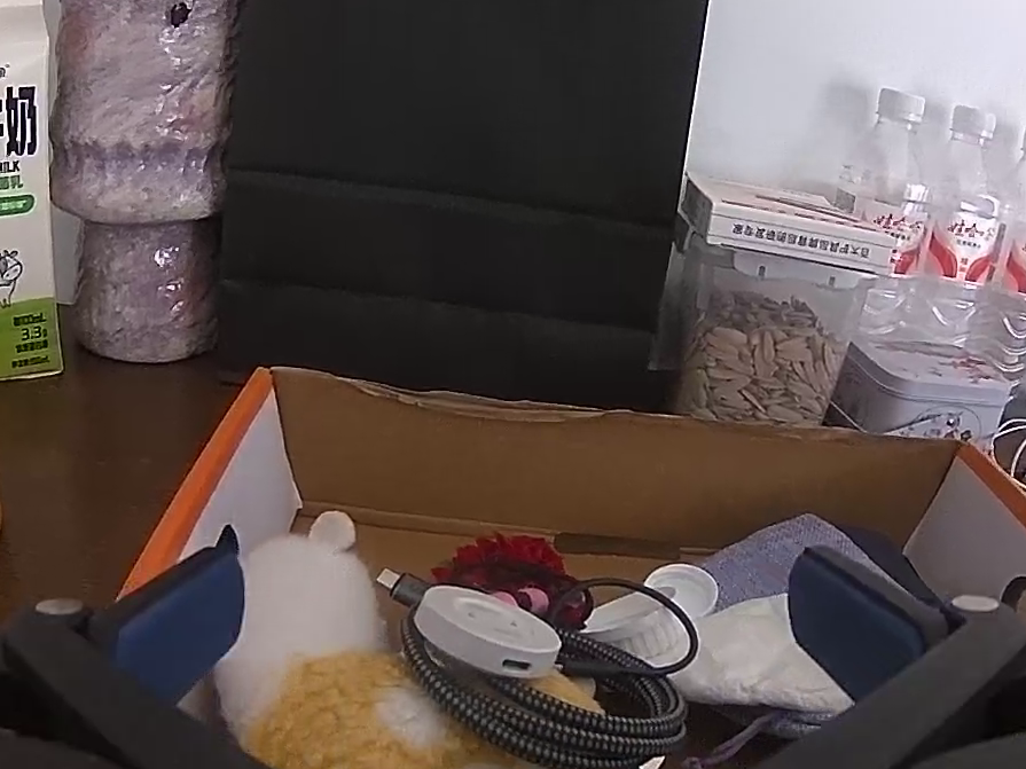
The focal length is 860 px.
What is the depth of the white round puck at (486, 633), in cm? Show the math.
Real span ~ 4.0 cm
Endpoints: (417, 609), (557, 659)
Apparent span = sqrt((557 - 417)**2 + (659 - 609)**2) = 149 px
Depth = focal length * real span / apparent span = 860 * 4.0 / 149 = 23.1 cm
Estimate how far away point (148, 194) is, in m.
0.453
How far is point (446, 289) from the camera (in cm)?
48.6
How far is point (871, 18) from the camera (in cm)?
53.5
